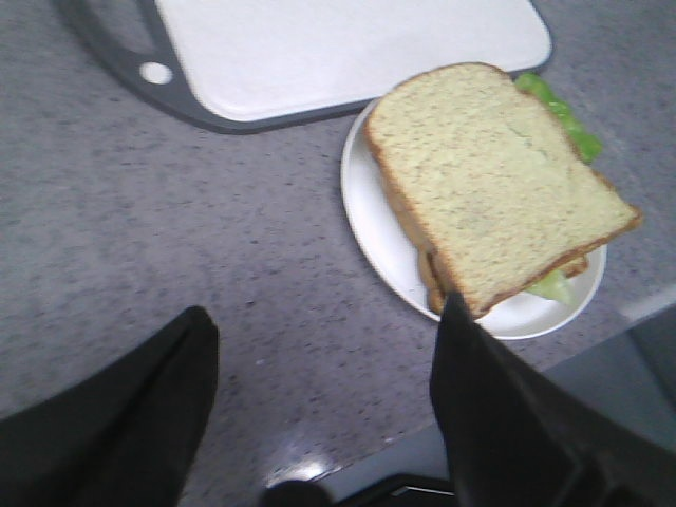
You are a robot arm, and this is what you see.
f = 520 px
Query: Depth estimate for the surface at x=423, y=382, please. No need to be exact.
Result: 30 cm
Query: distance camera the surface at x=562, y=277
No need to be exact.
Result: 31 cm
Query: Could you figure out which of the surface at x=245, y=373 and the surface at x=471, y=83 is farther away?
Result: The surface at x=471, y=83
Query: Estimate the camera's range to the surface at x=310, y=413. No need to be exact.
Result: 28 cm
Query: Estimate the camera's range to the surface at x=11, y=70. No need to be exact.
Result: 31 cm
